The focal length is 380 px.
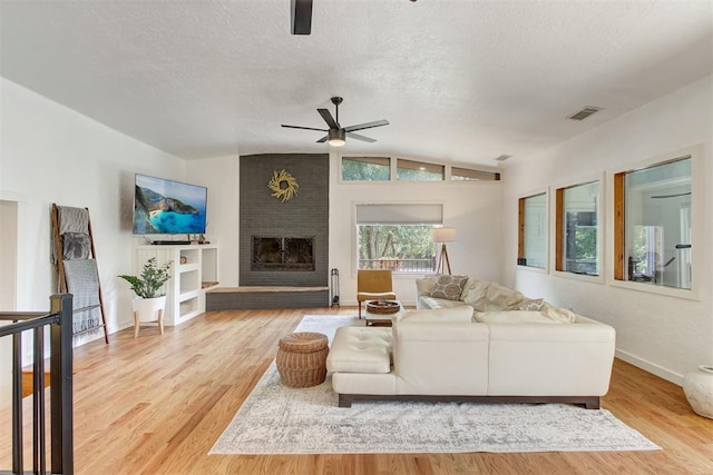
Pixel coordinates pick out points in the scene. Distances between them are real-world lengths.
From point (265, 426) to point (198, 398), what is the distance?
0.82m

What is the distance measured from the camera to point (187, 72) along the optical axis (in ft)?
11.7

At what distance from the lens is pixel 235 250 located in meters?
7.44

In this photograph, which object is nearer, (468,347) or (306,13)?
(306,13)

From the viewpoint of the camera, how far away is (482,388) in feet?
9.34

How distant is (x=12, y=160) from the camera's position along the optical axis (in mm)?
3738

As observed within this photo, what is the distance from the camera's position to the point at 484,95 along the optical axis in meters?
3.93

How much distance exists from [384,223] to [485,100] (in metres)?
3.66

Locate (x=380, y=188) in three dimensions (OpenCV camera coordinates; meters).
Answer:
(0.47, -0.96, 7.43)

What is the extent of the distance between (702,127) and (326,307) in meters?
5.71

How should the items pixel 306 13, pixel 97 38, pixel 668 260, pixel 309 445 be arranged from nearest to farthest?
pixel 306 13 → pixel 309 445 → pixel 97 38 → pixel 668 260

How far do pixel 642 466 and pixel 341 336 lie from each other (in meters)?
2.23

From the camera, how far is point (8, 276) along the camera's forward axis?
3771 millimetres

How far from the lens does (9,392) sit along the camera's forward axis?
3.41m

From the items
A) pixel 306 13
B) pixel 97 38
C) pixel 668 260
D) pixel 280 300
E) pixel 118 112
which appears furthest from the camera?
pixel 280 300

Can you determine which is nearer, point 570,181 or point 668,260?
point 668,260

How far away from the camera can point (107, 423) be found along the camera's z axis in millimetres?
2693

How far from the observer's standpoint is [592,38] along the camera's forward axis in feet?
8.96

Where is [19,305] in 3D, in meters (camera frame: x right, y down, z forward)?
(-3.38, 0.68, 3.82)

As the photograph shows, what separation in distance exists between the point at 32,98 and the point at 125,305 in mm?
2896

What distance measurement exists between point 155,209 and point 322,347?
3908 mm

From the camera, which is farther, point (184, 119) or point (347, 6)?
point (184, 119)

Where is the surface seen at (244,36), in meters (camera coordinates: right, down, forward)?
(-0.87, -1.56, 2.95)
